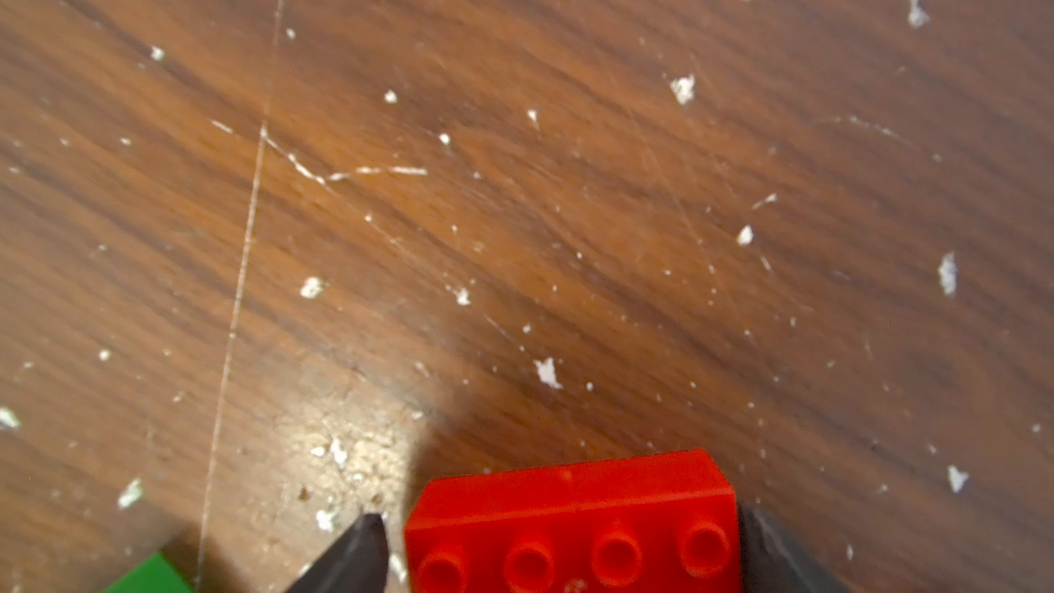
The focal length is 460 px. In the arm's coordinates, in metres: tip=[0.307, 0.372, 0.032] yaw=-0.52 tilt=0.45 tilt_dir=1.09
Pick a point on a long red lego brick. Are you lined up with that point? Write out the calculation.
Long red lego brick: pixel (574, 568)
Where the gripper would land: (551, 542)
Offset right in the picture ≈ 0.005 m
Offset up in the picture ≈ 0.004 m
Picture right, in the arm's axes = (cos(yaw), sin(yaw)) = (cos(-0.52), sin(-0.52)) = (0.868, -0.497)
Picture up, in the arm's axes = (-sin(yaw), cos(yaw)) = (0.497, 0.868)
Move = offset right · picture right + offset up · picture up = 0.005 · (0.868, -0.497) + 0.004 · (0.497, 0.868) = (0.006, 0.001) m
New position = tip + move = (0.307, 0.372) + (0.006, 0.001) = (0.313, 0.373) m
Length of the move = √(0.006² + 0.001²) = 0.006 m
Lined up (within 0.02 m)? 0.006 < 0.02, so yes
